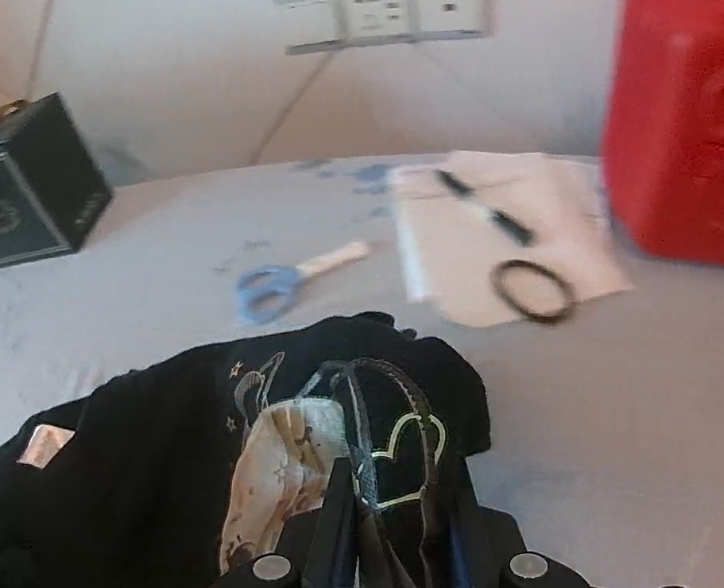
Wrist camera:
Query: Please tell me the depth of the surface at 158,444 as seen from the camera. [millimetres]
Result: 162 mm
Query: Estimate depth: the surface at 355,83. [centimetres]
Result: 59.8 cm
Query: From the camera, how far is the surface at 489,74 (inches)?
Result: 22.0 in
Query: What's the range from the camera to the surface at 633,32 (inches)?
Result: 11.3 in
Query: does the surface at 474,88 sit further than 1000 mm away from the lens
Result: no
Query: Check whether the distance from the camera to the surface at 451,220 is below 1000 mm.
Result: yes
